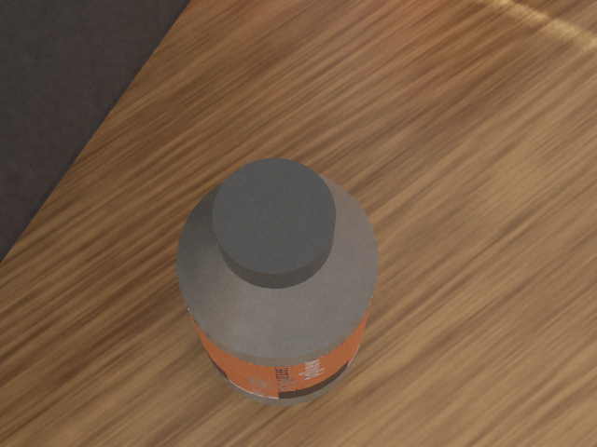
Along the viewing direction, how far away is the bottle at <278, 279>?
a. 231 millimetres
b. 468 millimetres
a. 231 millimetres
how far away is pixel <499, 359> from the camera in this shot
a. 335 millimetres
b. 638 millimetres
a. 335 millimetres
Camera-to-pixel <340, 121> range?
a. 123 millimetres
b. 212 millimetres
c. 366 millimetres
d. 632 millimetres
c. 366 millimetres
